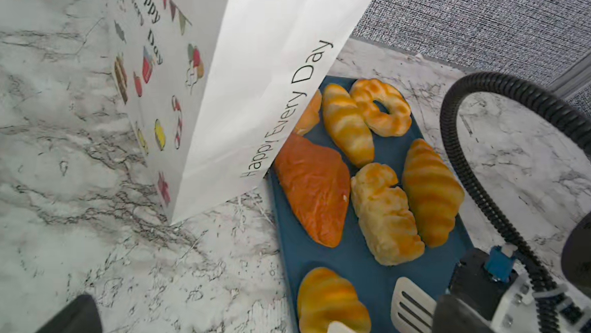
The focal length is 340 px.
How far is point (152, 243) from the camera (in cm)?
34.5
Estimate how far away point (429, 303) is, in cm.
33.0
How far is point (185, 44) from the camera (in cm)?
21.9
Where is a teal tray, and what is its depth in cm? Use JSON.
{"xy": [351, 260], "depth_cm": 39.5}
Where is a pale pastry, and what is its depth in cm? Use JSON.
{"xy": [388, 226], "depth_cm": 38.6}
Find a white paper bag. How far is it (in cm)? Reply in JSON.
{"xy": [226, 40], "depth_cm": 18.2}
